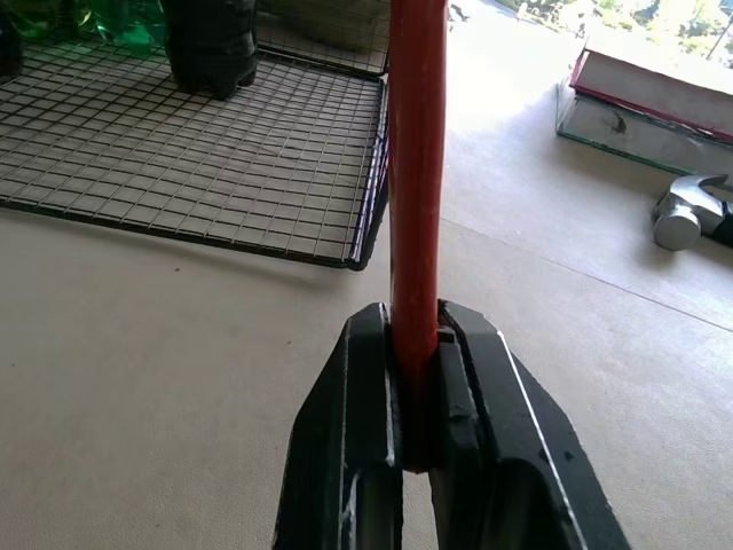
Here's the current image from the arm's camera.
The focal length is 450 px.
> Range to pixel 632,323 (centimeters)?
approximately 22.0 cm
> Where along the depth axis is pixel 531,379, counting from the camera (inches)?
approximately 2.7 in
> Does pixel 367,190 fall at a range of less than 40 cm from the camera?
yes
